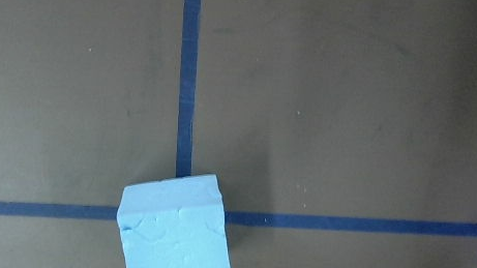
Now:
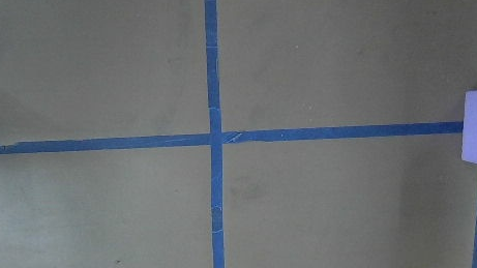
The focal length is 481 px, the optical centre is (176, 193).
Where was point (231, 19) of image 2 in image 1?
[215, 67]
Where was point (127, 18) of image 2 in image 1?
[75, 50]
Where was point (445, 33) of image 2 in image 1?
out of view
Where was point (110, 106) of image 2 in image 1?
[45, 162]
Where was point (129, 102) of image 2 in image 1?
[72, 161]
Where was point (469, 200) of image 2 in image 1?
out of view
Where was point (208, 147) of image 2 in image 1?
hidden
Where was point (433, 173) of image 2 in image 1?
out of view
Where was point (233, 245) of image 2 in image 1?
out of view
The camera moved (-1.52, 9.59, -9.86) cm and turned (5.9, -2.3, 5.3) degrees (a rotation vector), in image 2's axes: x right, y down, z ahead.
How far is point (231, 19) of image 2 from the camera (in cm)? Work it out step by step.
Match in image 1: (215, 67)
Lens distortion: small
With the camera's turn undone = (215, 67) rotated by (-5.9, 2.3, -5.3) degrees = (224, 114)
Parallax in y = 114 - 19 = 95 px
Pixels from centre = 114 - 193 = -79 px
Depth = (focal length * move down - pixels from centre * move ahead) / parallax = (481 * 9.59 - (-79) * (-9.86)) / 95 = (4612.79 - 778.94) / 95 = 3833.85 / 95 = 40.4 cm
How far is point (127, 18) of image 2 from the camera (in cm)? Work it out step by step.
Match in image 1: (75, 50)
Lens distortion: small
With the camera's turn undone = (75, 50) rotated by (-5.9, 2.3, -5.3) degrees = (87, 112)
Parallax in y = 112 - 18 = 94 px
Pixels from centre = 112 - 193 = -81 px
Depth = (focal length * move down - pixels from centre * move ahead) / parallax = (481 * 9.59 - (-81) * (-9.86)) / 94 = (4612.79 - 798.66) / 94 = 3814.13 / 94 = 40.6 cm
